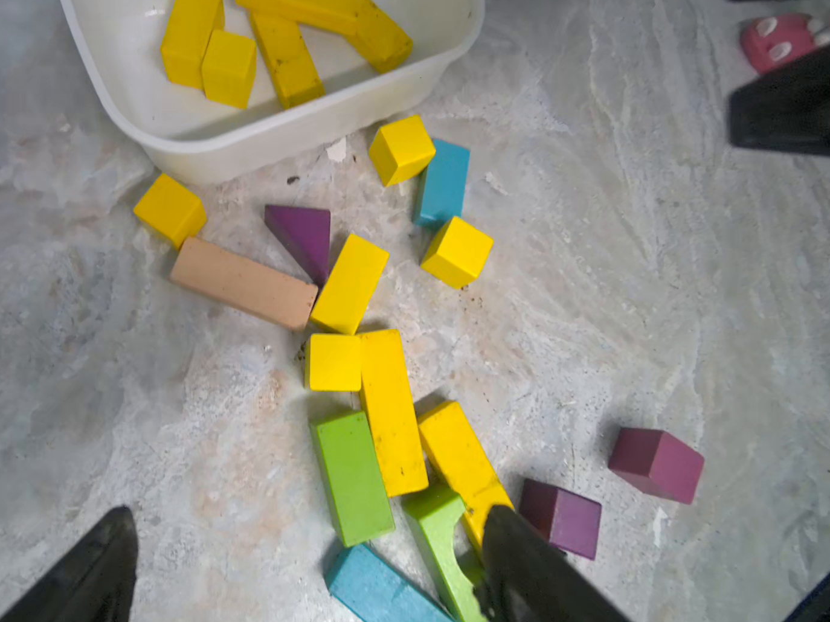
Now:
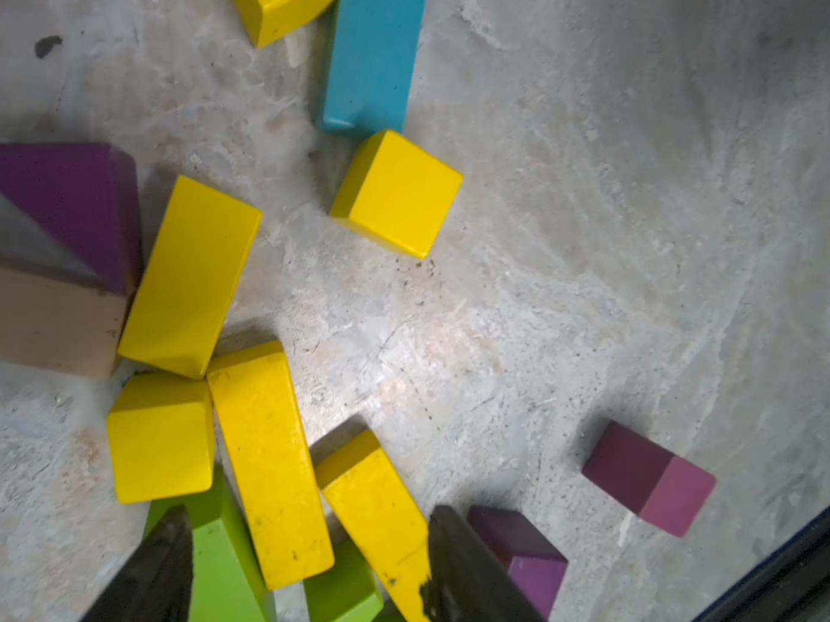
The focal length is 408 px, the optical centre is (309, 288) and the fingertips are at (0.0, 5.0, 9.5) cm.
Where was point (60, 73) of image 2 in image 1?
[296, 190]
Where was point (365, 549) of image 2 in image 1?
[449, 477]
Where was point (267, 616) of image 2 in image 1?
[386, 504]
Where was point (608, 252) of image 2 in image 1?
[592, 307]
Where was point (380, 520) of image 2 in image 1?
[460, 456]
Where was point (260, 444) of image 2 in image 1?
[383, 383]
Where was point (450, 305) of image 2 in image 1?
[494, 326]
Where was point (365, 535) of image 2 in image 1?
[449, 467]
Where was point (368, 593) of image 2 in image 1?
[453, 498]
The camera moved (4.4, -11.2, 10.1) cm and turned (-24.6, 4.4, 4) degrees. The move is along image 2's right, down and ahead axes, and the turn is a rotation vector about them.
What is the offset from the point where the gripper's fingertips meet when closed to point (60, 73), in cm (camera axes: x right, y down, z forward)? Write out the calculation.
In image 1: (296, 190)
Lens distortion: small
Without the rotation = (296, 190) rotated by (24.6, -4.4, -4) degrees = (241, -31)
Disparity in x = 241 - 60 = 181 px
Pixels from centre = 241 - 309 = -68 px
Depth = (focal length · move right - pixels from centre · move ahead) / disparity = (408 · 4.4 - (-68) · 10.1) / 181 = (1795.2 - (-686.8)) / 181 = 2482 / 181 = 13.7 cm
Right of the camera ≈ -8.3 cm
Down from the camera ≈ -6.8 cm
Offset = (right, down, depth) - fingertips = (-8.3, -6.8, 13.7) - (0.0, 5.0, 9.5) = (-8.3, -11.8, 4.2) cm
Between the fingers? no
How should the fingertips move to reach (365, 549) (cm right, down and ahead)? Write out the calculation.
In image 1: (449, 477)
Lens distortion: small
Without the rotation = (449, 477) rotated by (24.6, -4.4, -4) degrees = (410, 280)
Disparity in y = 280 - 549 = -269 px
Pixels from centre = 280 - 288 = -8 px
Depth = (focal length · move down - pixels from centre · move ahead) / disparity = (408 · (-11.2) - (-8) · 10.1) / (-269) = (-4569.6 - (-80.8)) / (-269) = -4488.8 / (-269) = 16.7 cm
Right of the camera ≈ 2.3 cm
Down from the camera ≈ 10.0 cm
Offset = (right, down, depth) - fingertips = (2.3, 10.0, 16.7) - (0.0, 5.0, 9.5) = (2.3, 5.0, 7.2) cm
Between the fingers? no
